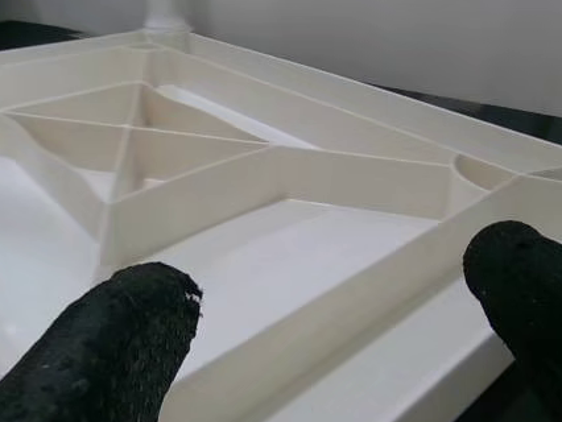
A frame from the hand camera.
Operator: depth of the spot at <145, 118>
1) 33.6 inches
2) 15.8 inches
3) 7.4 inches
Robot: 2
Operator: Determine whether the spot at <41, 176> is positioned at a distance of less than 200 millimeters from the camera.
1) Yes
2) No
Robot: 2
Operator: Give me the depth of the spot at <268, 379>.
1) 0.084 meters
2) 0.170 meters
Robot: 2
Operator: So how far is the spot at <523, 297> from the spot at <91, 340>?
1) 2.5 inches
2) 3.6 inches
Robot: 1
